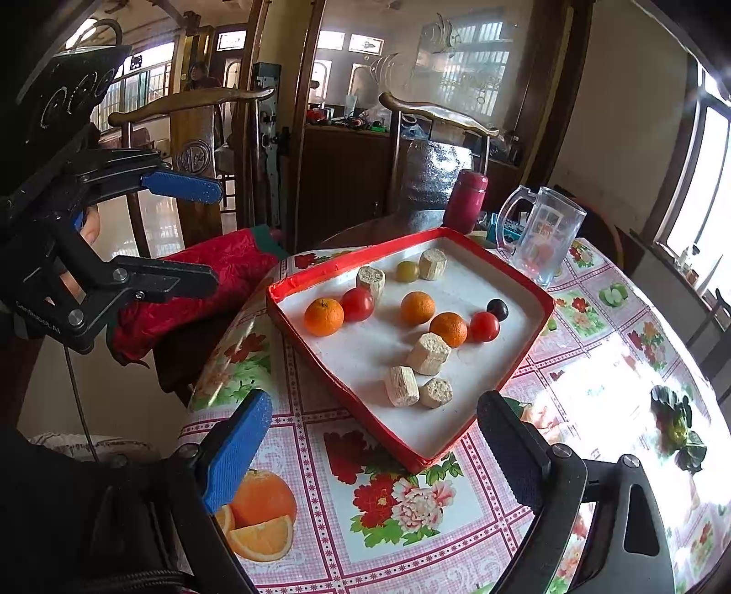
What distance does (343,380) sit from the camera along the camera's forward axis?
223mm

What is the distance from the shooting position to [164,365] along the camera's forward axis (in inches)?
17.96

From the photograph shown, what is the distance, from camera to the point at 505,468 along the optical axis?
7.5cm

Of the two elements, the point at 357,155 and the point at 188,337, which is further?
the point at 357,155

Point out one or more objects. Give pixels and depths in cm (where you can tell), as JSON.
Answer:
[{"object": "red flask", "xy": [465, 194], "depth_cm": 50.8}, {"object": "dark round fruit", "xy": [497, 309], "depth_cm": 29.9}, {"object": "red-rimmed white tray", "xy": [365, 360], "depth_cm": 24.2}, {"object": "clear glass mug", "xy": [539, 240]}]

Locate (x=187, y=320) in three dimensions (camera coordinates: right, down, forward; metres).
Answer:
(-0.401, 0.012, 0.513)

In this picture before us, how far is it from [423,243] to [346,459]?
12.30 inches

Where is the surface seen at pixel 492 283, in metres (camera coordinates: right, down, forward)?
(0.168, -0.044, 0.369)

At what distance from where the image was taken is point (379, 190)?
1.16 metres

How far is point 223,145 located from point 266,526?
240.9cm

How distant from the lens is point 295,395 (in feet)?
0.68

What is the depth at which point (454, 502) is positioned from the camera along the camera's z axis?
0.16 metres

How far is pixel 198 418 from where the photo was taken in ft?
0.58

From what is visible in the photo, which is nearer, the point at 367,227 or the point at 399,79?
the point at 367,227

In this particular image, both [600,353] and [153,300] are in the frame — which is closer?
[153,300]

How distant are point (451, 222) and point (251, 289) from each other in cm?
48.0

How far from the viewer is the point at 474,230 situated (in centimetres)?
59.4

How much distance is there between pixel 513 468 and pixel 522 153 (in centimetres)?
178.7
